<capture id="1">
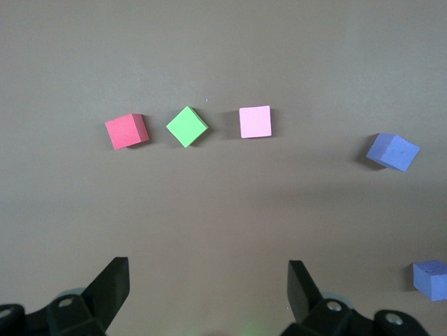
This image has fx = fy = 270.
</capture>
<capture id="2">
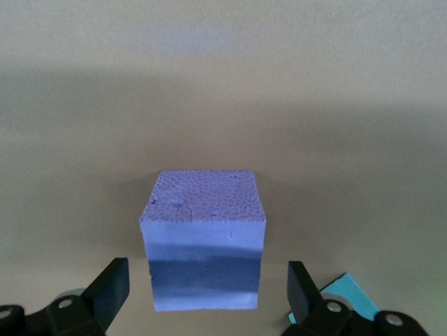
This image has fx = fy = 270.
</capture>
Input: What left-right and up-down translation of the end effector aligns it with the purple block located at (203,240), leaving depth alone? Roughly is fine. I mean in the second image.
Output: 0 cm left and 3 cm up, roughly.
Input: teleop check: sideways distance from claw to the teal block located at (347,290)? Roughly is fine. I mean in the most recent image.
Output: Roughly 11 cm right.
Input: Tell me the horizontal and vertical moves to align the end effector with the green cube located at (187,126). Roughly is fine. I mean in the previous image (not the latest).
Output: Roughly 7 cm left and 12 cm up.
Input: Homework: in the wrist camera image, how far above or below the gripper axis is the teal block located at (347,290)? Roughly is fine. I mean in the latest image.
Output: Around 4 cm down, I think.
